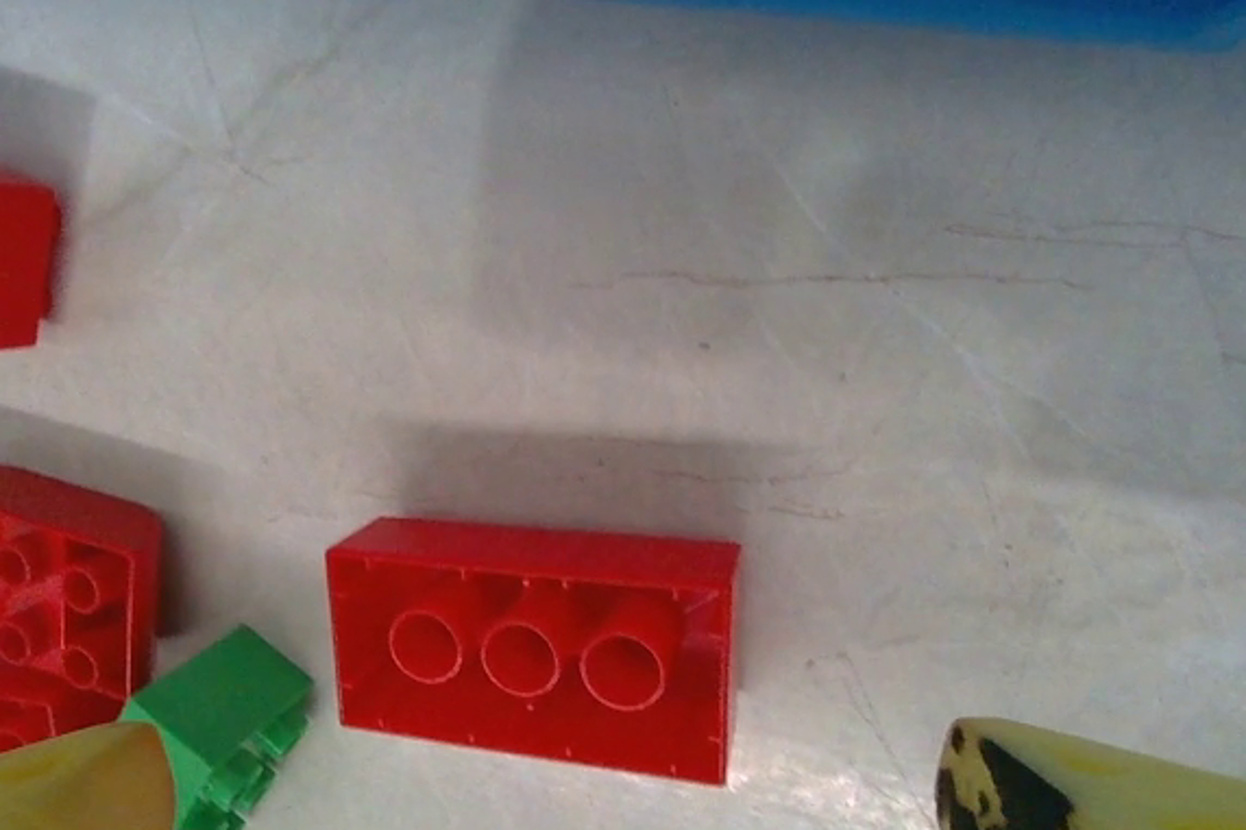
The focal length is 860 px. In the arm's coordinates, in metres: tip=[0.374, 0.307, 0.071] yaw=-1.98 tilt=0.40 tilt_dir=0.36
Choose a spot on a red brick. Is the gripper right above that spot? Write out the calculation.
Red brick: at (534, 648)
Where the gripper would land: (616, 646)
Gap right in the picture ~ -0.014 m
Gap up in the picture ~ -0.004 m
Picture right, in the arm's axes = (cos(yaw), sin(yaw)) = (cos(-1.98), sin(-1.98)) = (-0.398, -0.917)
Picture up, in the arm's axes = (-sin(yaw), cos(yaw)) = (0.917, -0.398)
Move = gap right * picture right + gap up * picture up = -0.014 * (-0.398, -0.917) + (-0.004) * (0.917, -0.398) = (0.002, 0.014) m
Target = tip + move = (0.374, 0.307) + (0.002, 0.014) = (0.376, 0.321) m
Distance to move = sqrt(0.002**2 + 0.014**2) = 0.014 m
Lined up (within 0.02 m)? 0.014 < 0.02, so yes
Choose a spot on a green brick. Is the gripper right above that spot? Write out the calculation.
Green brick: at (223, 757)
Where the gripper would land: (616, 646)
Gap right in the picture ~ -0.068 m
Gap up in the picture ~ -0.027 m
Picture right, in the arm's axes = (cos(yaw), sin(yaw)) = (cos(-1.98), sin(-1.98)) = (-0.398, -0.917)
Picture up, in the arm's axes = (-sin(yaw), cos(yaw)) = (0.917, -0.398)
Move = gap right * picture right + gap up * picture up = -0.068 * (-0.398, -0.917) + (-0.027) * (0.917, -0.398) = (0.002, 0.073) m
Target = tip + move = (0.374, 0.307) + (0.002, 0.073) = (0.376, 0.380) m
Distance to move = sqrt(0.002**2 + 0.073**2) = 0.073 m
Lined up (within 0.02 m)? 0.073 >= 0.02, so no
